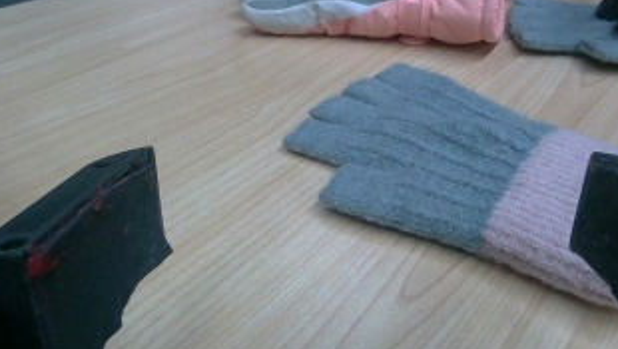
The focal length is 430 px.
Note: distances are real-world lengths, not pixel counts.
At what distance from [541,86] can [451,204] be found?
0.133 m

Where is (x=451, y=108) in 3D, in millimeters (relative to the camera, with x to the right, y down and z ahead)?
(73, -34, 216)

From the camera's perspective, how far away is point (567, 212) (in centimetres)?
14.7

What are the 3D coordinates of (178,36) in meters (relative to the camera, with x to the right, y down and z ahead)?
(-0.102, -0.108, 0.339)

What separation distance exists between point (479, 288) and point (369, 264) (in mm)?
39

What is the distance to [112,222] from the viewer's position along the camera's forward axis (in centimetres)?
7.9

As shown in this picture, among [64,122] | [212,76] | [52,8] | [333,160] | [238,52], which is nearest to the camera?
[333,160]

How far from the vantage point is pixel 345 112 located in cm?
21.9

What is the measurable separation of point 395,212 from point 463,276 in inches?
1.31

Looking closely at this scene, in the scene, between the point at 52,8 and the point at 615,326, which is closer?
the point at 615,326

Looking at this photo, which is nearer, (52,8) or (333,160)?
(333,160)

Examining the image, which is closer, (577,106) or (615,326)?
(615,326)

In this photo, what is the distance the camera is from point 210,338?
0.467ft

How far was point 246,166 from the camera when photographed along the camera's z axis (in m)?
0.208

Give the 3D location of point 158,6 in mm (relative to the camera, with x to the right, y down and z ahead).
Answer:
(-139, -156, 399)

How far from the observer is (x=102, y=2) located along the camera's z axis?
1.361 ft

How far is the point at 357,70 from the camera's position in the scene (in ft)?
0.903

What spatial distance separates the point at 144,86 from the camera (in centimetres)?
27.8

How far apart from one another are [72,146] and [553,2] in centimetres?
34.7

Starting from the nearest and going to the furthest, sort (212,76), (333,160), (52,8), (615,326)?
(615,326) < (333,160) < (212,76) < (52,8)

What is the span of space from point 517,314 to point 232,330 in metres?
0.093

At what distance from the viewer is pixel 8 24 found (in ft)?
1.257

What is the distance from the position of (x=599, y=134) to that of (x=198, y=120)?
0.209 m
